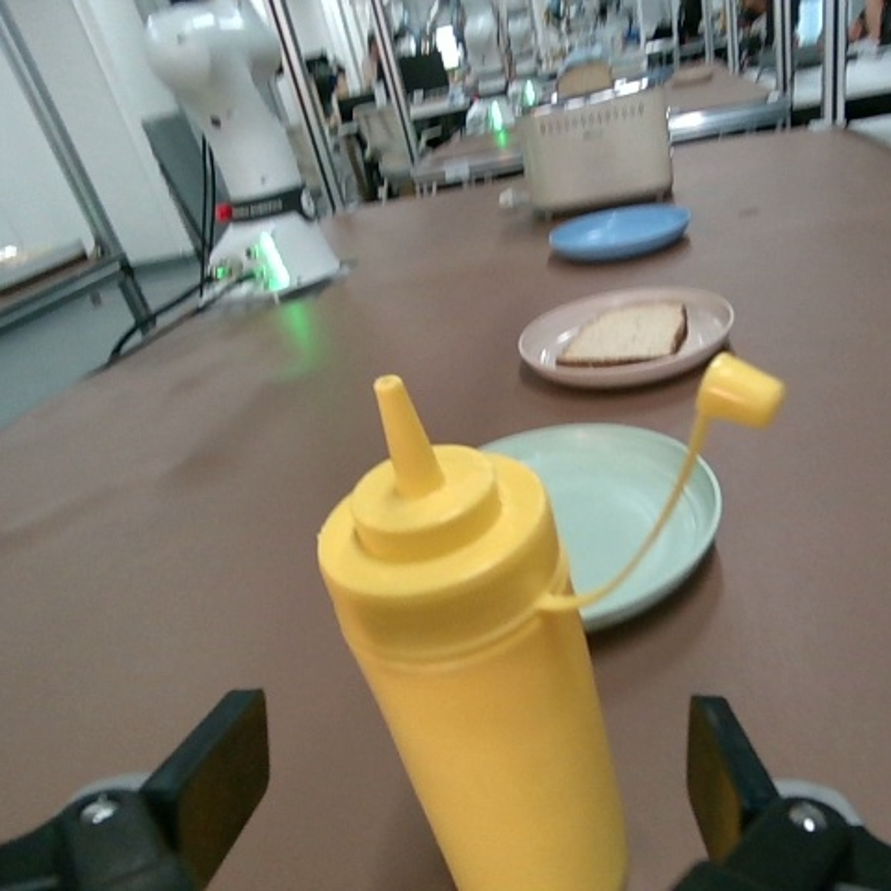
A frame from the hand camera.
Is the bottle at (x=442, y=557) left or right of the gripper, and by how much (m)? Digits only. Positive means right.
-0.010
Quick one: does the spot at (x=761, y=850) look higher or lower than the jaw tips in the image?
lower
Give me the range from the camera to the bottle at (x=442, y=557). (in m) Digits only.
0.166
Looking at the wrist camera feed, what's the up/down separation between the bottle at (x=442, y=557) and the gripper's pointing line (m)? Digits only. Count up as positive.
+0.034
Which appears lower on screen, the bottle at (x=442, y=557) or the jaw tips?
the jaw tips
